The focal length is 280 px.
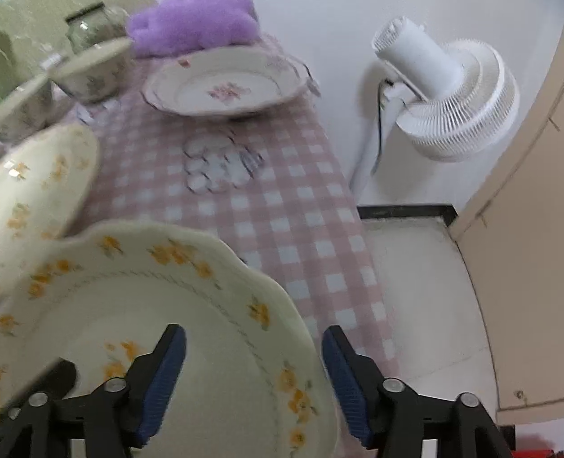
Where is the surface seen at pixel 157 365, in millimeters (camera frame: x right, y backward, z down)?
(-40, -75, 44)

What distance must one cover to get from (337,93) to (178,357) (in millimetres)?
659

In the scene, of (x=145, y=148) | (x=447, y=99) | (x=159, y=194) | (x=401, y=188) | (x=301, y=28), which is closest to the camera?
(x=159, y=194)

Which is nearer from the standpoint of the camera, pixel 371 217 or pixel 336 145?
pixel 336 145

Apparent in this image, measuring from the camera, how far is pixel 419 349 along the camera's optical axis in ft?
2.73

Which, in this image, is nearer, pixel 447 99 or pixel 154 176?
pixel 154 176

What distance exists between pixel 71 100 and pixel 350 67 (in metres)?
0.56

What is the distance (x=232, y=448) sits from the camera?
95 millimetres

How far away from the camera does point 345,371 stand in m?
0.08

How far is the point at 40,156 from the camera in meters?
0.20

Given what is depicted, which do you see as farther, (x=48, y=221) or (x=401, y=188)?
(x=401, y=188)

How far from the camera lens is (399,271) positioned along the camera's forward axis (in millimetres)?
992

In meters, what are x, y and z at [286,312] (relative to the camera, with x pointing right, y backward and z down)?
(0.002, -0.109, 0.034)

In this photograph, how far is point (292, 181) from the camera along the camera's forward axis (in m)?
0.21

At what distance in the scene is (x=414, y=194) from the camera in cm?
99.8

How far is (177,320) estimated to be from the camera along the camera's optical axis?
0.13 m

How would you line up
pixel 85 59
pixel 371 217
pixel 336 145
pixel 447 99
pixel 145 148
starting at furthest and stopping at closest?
pixel 371 217 > pixel 336 145 > pixel 447 99 > pixel 85 59 > pixel 145 148

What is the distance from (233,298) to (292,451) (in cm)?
7.5

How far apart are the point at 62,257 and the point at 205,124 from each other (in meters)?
0.18

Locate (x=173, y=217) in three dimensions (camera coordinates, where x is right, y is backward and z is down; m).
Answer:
(-0.076, -0.186, -0.009)

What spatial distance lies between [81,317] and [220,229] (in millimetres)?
109

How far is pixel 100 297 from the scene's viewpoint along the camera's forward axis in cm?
13.5

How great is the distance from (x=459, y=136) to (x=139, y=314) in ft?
1.55
